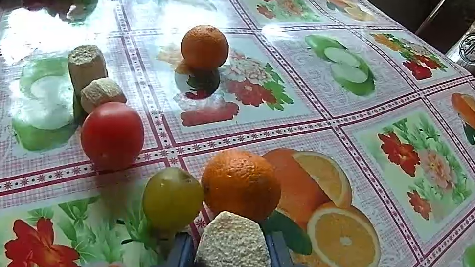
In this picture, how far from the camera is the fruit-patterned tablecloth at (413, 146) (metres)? 0.219 m
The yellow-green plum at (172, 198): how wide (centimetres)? 2.8 cm
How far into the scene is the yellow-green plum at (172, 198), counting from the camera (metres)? 0.118 m
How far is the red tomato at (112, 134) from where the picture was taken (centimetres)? 13.0 cm
